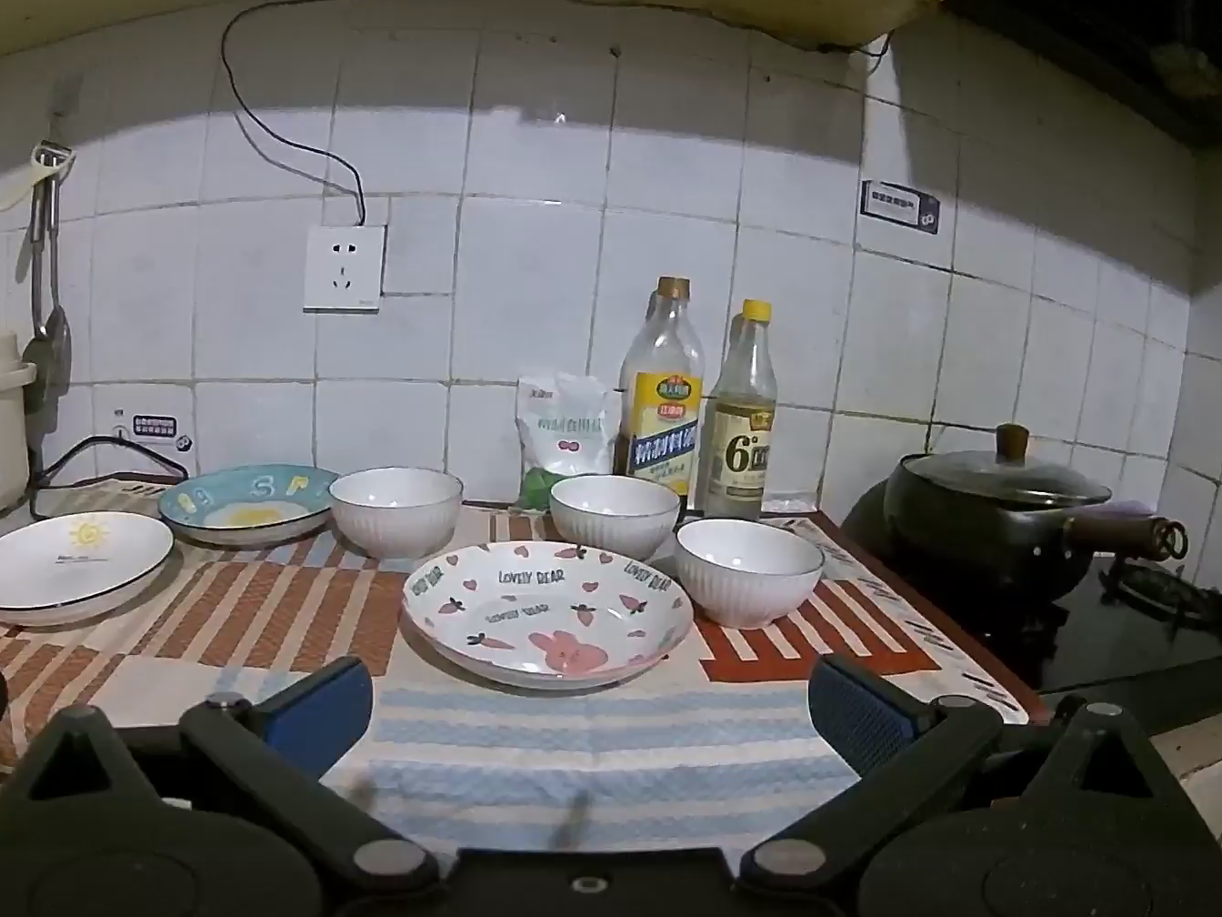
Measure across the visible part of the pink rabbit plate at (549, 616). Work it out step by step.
Real size ≈ 19.5 cm
Edge pixels: (404, 607), (691, 624)
Size in the image = √((691 - 404)² + (624 - 607)²) = 288 px
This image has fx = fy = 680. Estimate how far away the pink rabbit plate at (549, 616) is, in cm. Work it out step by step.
Depth = focal length × real size / size in the image = 680 × 19.5 / 288 = 46.0 cm
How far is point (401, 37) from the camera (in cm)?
58.7
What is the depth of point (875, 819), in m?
0.062
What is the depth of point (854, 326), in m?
0.759
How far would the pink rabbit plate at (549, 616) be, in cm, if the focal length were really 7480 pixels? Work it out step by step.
Depth = focal length × real size / size in the image = 7480 × 19.5 / 288 = 506.5 cm
